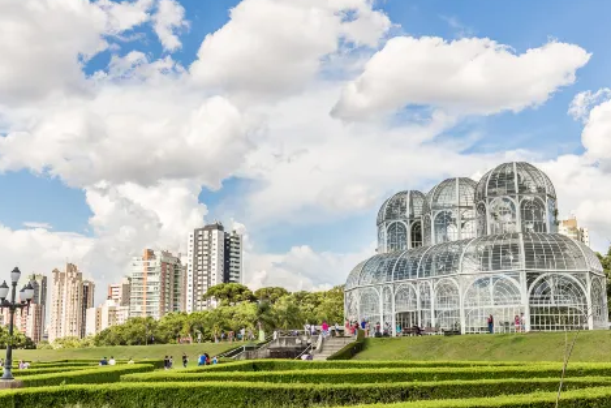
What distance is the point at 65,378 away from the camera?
72.7ft

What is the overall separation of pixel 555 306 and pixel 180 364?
25.1m

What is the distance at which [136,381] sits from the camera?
63.3 feet

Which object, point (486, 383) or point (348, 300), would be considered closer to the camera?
point (486, 383)

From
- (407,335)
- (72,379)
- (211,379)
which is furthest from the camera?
(407,335)

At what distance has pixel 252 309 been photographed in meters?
71.2

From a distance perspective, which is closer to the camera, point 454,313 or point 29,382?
point 29,382

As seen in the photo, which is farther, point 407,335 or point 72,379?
point 407,335

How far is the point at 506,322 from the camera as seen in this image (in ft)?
125

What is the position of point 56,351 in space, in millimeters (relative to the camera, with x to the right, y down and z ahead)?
(-21911, 12985, 55342)

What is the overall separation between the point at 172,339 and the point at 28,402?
55.3 meters

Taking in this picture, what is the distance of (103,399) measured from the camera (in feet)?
56.7

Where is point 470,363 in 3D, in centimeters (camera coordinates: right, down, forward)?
(604, 580, 2274)

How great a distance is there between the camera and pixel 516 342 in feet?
99.3

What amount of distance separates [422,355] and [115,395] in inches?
752

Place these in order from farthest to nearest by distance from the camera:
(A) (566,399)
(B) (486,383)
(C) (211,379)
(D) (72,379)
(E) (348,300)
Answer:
1. (E) (348,300)
2. (D) (72,379)
3. (C) (211,379)
4. (B) (486,383)
5. (A) (566,399)

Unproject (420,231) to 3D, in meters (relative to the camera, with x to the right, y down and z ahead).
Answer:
(9.66, 2.32, 52.82)

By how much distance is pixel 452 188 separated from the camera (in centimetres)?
5126

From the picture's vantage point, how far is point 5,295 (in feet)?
73.3

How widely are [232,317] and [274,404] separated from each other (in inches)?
2270

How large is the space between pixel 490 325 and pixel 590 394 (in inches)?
961

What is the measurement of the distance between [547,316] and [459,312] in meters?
5.41

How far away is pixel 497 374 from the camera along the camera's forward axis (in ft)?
59.3
